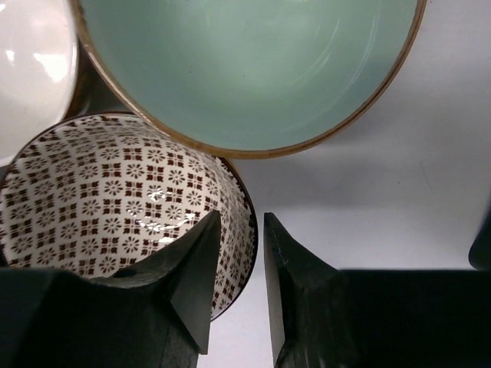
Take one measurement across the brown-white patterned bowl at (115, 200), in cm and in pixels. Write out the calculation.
Physical span ≈ 10.8 cm
Edge pixels: (7, 173), (256, 238)
Span in the image = sqrt((256 - 7)^2 + (238 - 173)^2) = 257 px
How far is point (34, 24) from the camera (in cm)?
16.6
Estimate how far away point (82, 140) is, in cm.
13.4
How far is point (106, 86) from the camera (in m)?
0.172
